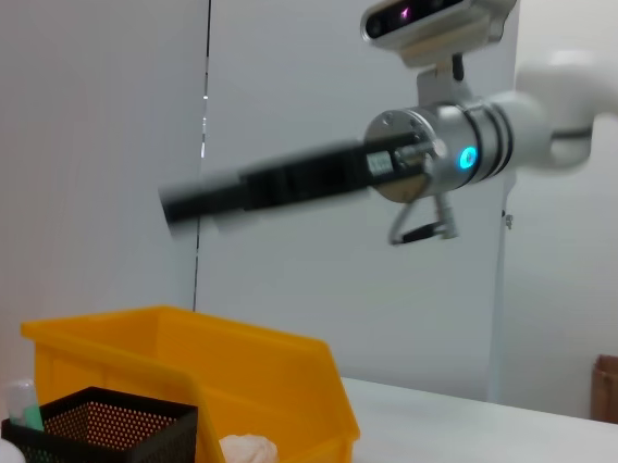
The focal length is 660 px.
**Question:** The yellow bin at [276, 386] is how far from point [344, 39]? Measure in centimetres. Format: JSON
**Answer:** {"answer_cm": 52.5}

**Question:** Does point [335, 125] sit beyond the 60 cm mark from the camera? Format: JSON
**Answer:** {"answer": true}

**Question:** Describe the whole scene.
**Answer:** A white robot arm with a glowing blue ring light reaches in from the right, and its dark end tool is blurred. Below it, an orange-yellow plastic bin stands behind a black mesh basket. Plain pale panels fill the background.

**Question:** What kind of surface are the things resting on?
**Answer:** A plain white surface

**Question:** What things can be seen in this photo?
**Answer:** A robot arm with a camera and a dark tool on its end, a yellow bin, a black mesh basket, a crumpled pale item, and part of a brown object.

